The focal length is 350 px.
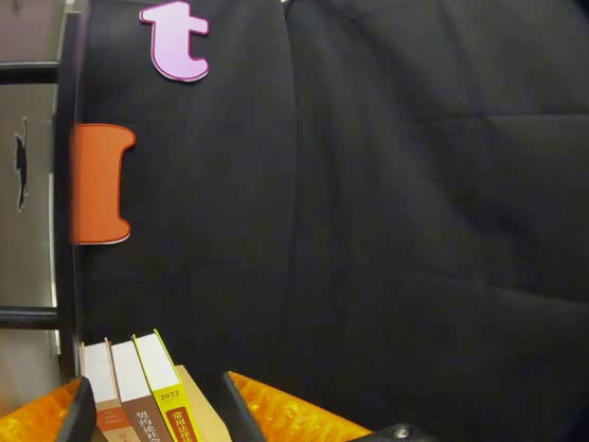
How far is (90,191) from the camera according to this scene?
0.642 m

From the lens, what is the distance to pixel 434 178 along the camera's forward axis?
75.9 centimetres

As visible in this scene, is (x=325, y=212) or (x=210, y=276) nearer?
(x=210, y=276)

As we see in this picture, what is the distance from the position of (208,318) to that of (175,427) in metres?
0.513

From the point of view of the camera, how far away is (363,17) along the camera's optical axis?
0.835 m

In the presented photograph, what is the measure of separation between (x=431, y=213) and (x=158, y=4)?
0.926 meters

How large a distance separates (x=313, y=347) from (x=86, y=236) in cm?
73.3

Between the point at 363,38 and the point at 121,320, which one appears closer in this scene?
the point at 121,320

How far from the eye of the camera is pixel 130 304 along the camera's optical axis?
73.3 centimetres

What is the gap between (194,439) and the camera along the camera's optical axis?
390 millimetres

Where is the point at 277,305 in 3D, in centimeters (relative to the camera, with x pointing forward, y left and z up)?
(100.0, 4.1, -28.6)

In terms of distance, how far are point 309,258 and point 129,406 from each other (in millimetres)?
726

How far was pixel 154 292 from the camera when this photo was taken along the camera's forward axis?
0.766m

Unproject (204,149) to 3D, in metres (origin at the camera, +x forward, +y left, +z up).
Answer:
(0.815, 0.219, 0.205)

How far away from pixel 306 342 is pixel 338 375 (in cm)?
15.7

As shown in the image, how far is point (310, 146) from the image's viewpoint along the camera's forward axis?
3.270 feet

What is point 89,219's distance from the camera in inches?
25.53

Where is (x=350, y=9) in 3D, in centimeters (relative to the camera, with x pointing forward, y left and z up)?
(86.5, -26.4, 71.8)

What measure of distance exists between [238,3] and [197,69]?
1.198ft

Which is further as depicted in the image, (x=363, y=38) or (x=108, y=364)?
(x=363, y=38)

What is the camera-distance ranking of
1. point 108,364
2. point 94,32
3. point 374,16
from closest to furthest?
1. point 108,364
2. point 94,32
3. point 374,16

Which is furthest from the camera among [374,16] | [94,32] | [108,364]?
[374,16]

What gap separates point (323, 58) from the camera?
96.1 centimetres
